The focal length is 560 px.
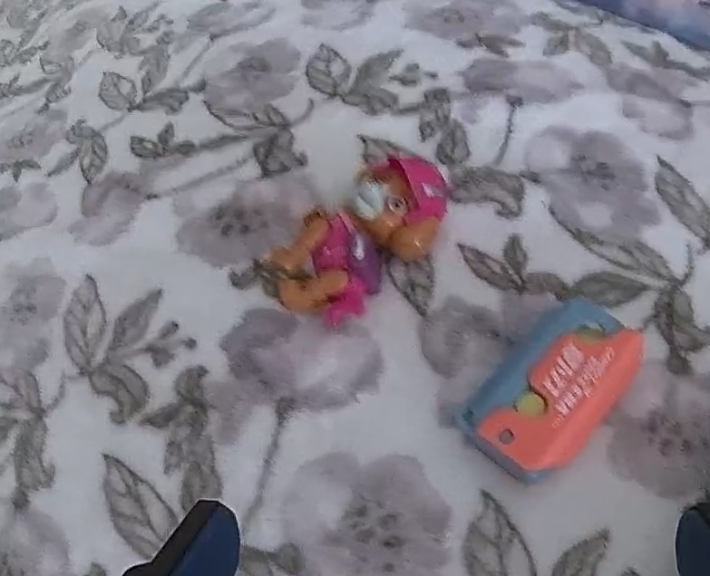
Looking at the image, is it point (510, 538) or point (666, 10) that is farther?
point (666, 10)

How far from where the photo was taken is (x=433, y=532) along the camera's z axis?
18.4cm

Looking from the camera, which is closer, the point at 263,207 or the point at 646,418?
the point at 646,418

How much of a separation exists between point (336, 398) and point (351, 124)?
0.486 feet

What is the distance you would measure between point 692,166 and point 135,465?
11.98 inches

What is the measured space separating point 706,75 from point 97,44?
1.439ft

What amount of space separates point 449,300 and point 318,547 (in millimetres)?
112

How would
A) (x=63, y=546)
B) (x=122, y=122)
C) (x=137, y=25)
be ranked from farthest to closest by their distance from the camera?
(x=137, y=25) > (x=122, y=122) > (x=63, y=546)

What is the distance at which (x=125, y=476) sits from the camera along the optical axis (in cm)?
21.0

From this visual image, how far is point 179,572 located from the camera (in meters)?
0.084

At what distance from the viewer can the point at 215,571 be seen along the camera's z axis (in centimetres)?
9.7

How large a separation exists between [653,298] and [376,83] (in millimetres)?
189

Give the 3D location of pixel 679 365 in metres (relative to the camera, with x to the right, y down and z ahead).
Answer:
(0.133, 0.030, 0.200)

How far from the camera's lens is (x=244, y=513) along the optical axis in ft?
0.647

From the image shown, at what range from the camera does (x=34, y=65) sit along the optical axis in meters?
0.388

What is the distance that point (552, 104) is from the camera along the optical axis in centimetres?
27.8

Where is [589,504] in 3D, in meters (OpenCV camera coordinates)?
(0.085, 0.079, 0.180)

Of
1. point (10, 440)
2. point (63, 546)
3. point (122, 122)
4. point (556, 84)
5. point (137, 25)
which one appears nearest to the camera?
point (63, 546)

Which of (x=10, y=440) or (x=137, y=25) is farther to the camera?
(x=137, y=25)

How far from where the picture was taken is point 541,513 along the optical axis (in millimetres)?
182

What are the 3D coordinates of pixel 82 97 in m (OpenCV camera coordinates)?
(-0.197, -0.137, 0.346)

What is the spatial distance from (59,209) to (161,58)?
0.131m

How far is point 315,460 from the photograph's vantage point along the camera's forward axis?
0.204 metres
